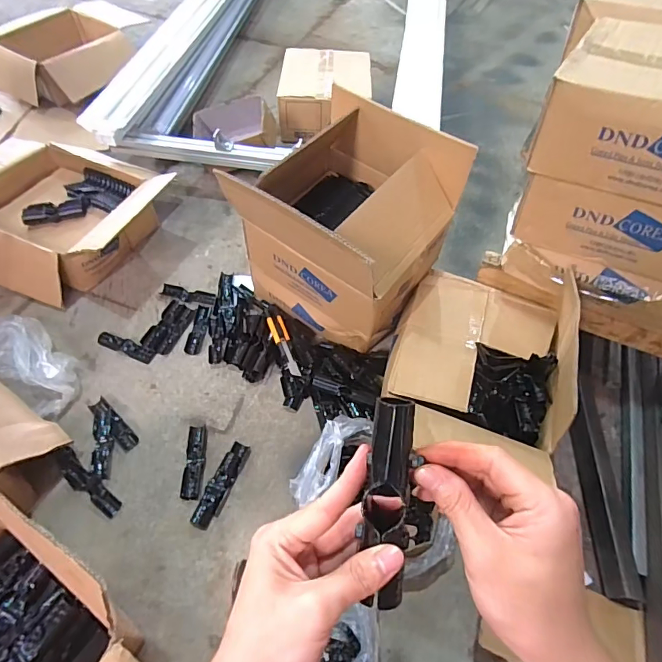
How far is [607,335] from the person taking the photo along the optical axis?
919mm

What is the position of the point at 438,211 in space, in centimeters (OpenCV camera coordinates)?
(19.6, -21.8, 82.6)

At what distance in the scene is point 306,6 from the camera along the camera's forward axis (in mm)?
1960

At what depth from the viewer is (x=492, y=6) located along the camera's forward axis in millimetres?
2070

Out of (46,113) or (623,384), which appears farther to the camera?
(46,113)

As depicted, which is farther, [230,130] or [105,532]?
[230,130]

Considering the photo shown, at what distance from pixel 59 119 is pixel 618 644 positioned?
1931 mm

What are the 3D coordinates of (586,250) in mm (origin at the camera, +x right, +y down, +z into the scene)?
(425, -134, 750)

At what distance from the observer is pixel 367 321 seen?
31.71 inches

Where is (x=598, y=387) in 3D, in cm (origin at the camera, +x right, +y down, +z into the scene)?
(55.9, 11.8, 94.2)

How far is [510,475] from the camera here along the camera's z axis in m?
0.270

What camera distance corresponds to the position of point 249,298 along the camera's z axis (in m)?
1.045

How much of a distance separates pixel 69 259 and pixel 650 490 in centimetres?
122.5

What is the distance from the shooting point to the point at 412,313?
893 millimetres

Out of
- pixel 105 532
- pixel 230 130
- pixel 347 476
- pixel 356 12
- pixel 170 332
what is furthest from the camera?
pixel 356 12

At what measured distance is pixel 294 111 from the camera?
4.326 feet

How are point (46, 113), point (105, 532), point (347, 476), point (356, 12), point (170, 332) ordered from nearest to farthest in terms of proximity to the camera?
point (347, 476), point (105, 532), point (170, 332), point (46, 113), point (356, 12)

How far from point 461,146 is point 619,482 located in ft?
2.159

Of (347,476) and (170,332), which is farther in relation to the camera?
(170,332)

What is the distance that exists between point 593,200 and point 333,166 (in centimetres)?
51.7

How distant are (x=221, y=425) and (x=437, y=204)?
582mm

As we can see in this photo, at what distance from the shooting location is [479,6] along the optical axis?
2.041 metres

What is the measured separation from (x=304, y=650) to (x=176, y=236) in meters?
1.091
